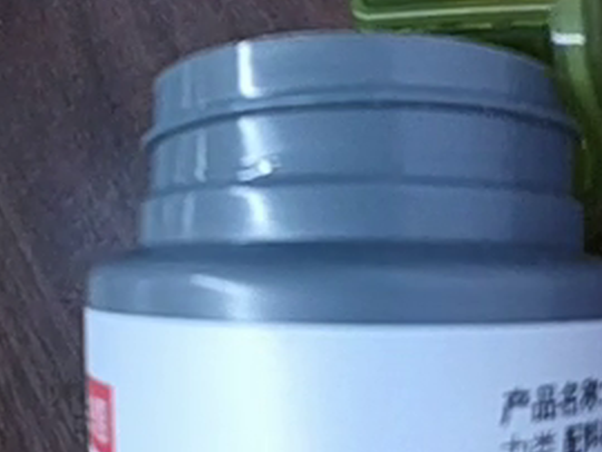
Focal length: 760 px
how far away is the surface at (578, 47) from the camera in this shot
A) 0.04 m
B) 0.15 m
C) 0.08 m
C)
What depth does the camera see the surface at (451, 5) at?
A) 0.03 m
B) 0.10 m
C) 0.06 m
B)
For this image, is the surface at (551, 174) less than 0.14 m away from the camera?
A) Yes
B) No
A)
